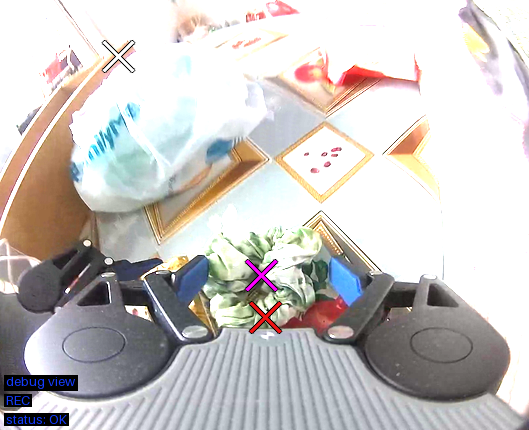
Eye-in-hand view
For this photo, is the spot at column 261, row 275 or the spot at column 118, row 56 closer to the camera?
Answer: spot at column 261, row 275
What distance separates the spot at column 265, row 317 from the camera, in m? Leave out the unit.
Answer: 0.120
